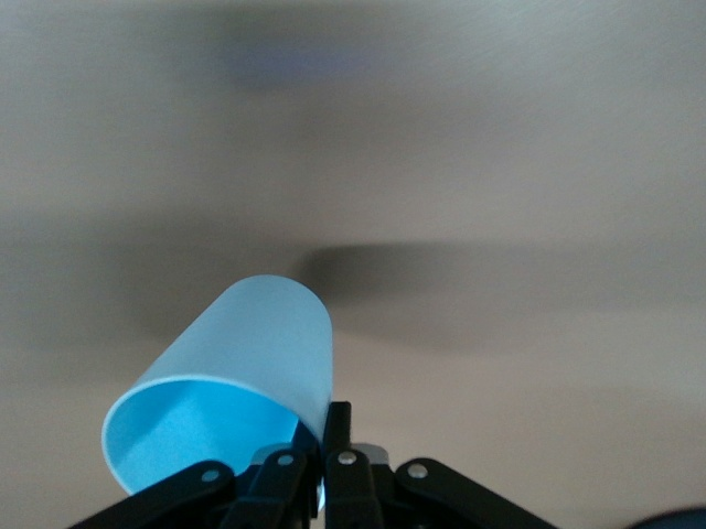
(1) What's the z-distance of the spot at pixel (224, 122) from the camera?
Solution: Roughly 0.195 m.
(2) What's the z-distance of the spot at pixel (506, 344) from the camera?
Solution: Roughly 0.252 m.
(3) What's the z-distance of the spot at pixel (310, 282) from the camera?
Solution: Roughly 0.237 m.
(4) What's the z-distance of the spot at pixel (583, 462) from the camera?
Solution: Roughly 0.303 m.
